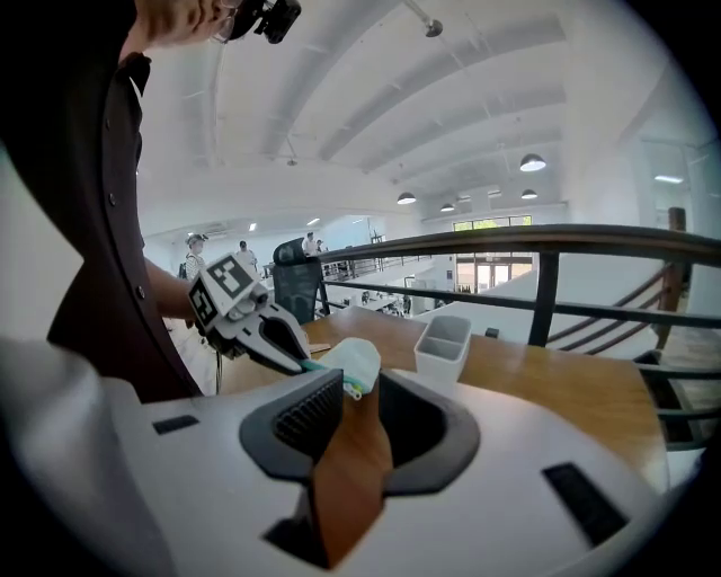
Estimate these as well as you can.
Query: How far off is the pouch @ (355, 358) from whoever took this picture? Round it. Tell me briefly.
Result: Around 0.3m.
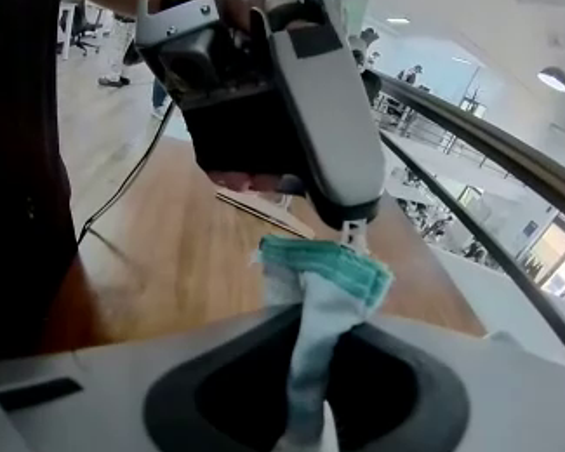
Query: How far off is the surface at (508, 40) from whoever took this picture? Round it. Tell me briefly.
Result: Around 3.0m.
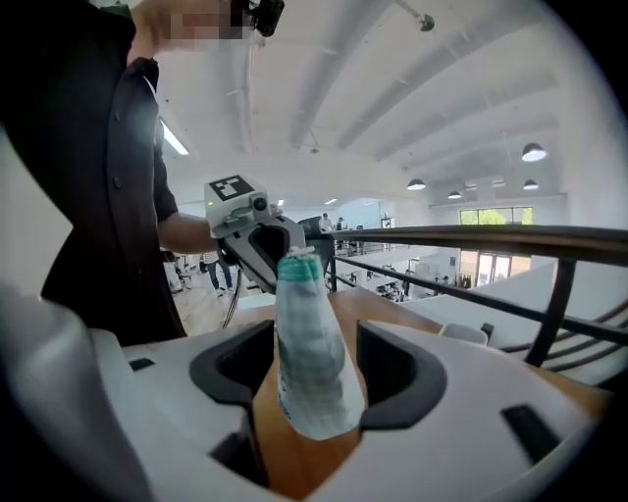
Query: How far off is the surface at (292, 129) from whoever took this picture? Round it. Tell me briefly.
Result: Around 3.1m.
